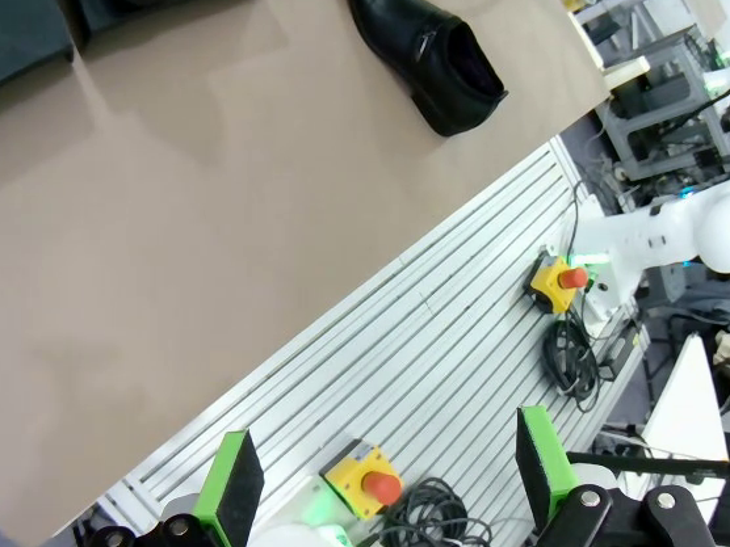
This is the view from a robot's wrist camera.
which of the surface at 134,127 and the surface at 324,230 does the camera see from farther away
the surface at 324,230
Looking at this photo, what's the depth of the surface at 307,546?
0.505 m
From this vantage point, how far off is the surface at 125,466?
0.362 m
